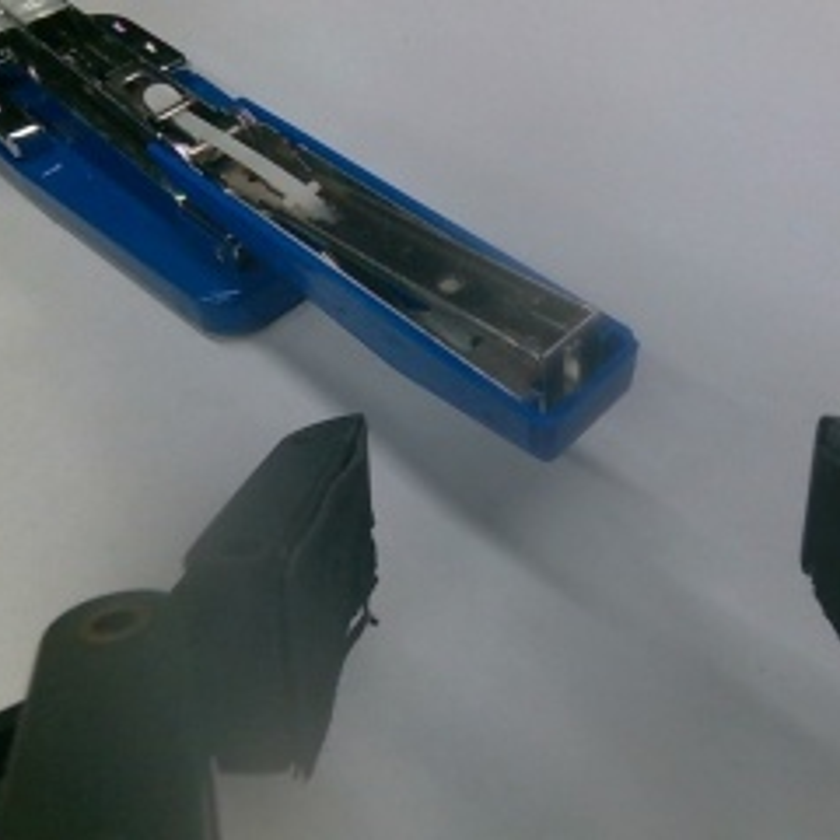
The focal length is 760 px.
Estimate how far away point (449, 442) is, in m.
0.154
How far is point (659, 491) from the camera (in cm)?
14.7
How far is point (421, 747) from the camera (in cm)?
12.0
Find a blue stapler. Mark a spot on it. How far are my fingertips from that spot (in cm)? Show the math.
Where the fingertips would meet: at (580, 463), depth ≈ 11.2 cm
Blue stapler: at (250, 222), depth ≈ 14.8 cm
Forward = object depth − fingertip depth = 14.8 − 11.2 = 3.6 cm
Right of the fingertips ≈ -6.2 cm
Down from the fingertips ≈ -4.5 cm
Distance = √(forward² + right² + down²) = √(3.6² + (-6.2)² + (-4.5)²) = 8.5 cm
